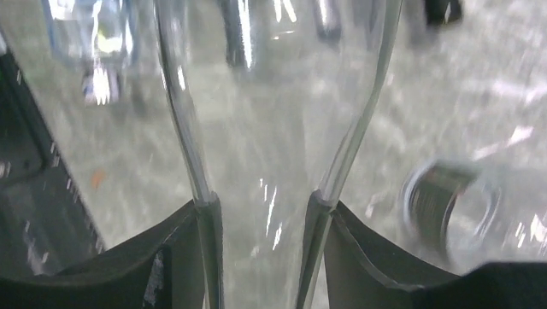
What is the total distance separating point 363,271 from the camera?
0.239 feet

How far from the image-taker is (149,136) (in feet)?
1.191

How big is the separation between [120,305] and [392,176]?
1.074 ft

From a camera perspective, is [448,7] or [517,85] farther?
[517,85]

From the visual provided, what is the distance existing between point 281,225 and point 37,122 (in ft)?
0.848

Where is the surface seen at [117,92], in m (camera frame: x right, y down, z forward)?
(-0.127, -0.050, 0.305)

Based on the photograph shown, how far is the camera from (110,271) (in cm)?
7.3

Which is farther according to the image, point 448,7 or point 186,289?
point 448,7

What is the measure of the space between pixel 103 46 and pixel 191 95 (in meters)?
0.085

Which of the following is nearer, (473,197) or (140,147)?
(473,197)

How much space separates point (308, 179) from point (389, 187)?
3.12 inches

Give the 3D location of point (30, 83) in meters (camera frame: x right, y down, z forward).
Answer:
(-0.237, -0.069, 0.364)

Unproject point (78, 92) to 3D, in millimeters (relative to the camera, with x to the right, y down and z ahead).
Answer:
(-189, -60, 362)

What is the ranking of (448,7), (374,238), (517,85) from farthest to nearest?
(517,85) → (448,7) → (374,238)

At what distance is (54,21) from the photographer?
293 millimetres

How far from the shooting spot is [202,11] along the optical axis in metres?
0.340

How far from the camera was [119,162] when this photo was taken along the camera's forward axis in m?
0.366

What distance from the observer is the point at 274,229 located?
369 millimetres

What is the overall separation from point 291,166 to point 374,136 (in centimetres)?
8.5

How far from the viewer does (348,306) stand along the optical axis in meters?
0.084

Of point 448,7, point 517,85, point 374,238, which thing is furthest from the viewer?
point 517,85

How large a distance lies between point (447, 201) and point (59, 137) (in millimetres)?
354

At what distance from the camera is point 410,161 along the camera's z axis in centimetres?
35.6
